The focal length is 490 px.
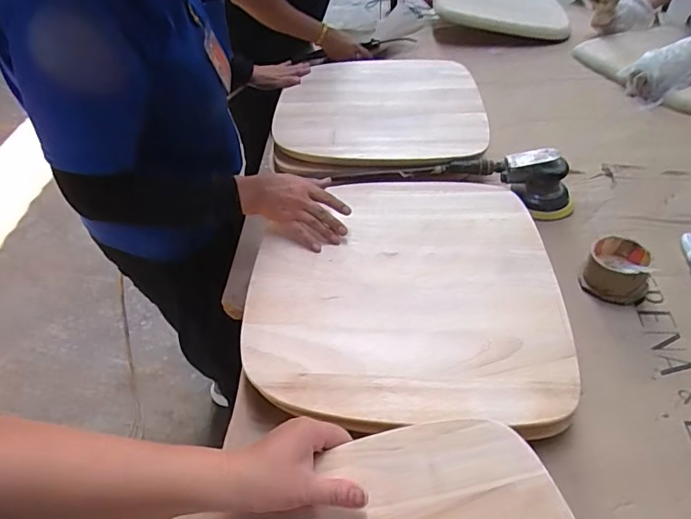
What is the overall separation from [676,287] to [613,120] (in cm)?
48.3

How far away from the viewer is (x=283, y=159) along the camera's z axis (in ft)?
2.983

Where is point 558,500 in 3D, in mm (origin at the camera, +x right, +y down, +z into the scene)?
(149, 169, 345)

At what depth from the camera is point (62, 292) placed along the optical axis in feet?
6.217

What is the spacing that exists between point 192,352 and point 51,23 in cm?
73.9

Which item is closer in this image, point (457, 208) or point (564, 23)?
point (457, 208)

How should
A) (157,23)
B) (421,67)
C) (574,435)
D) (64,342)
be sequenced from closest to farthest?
(574,435) → (157,23) → (421,67) → (64,342)

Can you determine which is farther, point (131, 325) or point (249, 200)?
point (131, 325)

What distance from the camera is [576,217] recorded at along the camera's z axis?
83.8 centimetres

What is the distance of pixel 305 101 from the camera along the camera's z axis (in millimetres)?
1031

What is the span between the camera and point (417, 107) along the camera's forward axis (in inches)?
38.34

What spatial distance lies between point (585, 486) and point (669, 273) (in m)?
0.372

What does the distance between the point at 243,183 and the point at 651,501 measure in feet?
2.080

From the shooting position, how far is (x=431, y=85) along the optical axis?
1036 mm

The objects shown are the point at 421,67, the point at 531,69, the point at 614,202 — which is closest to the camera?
the point at 614,202

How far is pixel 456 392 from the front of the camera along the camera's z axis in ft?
1.805

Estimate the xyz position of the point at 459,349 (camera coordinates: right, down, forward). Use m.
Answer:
(0.138, 0.108, 0.595)

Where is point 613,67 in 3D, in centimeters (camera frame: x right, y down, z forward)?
(66.2, -47.4, 121.5)

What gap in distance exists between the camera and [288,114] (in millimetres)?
970

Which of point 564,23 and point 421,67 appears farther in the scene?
point 564,23

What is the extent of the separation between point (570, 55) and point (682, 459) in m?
1.078

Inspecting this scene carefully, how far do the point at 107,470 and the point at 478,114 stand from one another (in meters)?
0.828

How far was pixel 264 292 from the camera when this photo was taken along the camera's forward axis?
0.681 metres
